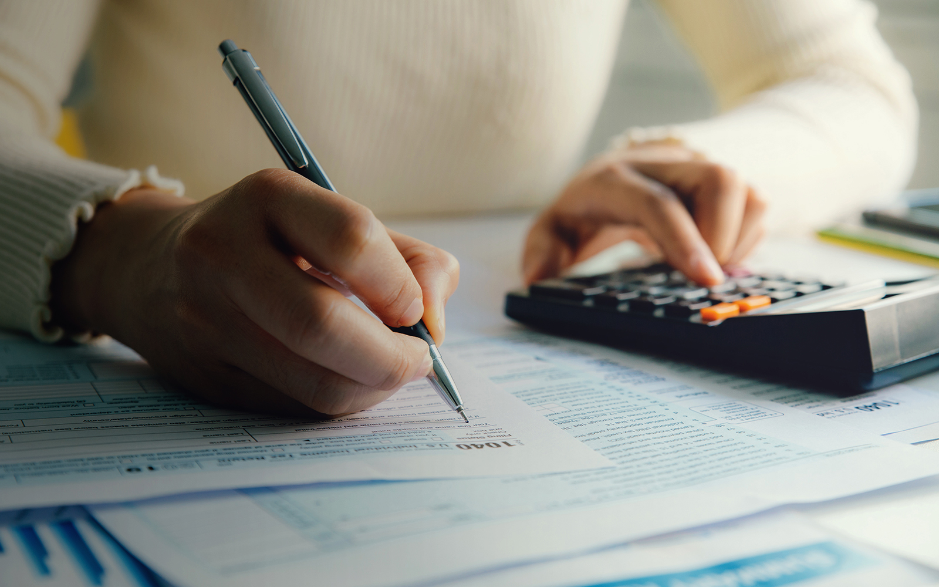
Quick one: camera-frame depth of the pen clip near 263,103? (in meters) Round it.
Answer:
approx. 0.26 m
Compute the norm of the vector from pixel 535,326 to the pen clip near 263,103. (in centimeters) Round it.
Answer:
approx. 14 cm
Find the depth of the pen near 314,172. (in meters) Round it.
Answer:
approx. 0.26 m
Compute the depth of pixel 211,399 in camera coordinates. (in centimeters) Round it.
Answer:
approx. 24 cm
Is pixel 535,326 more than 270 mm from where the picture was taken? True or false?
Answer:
true
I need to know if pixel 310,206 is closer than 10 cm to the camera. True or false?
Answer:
false
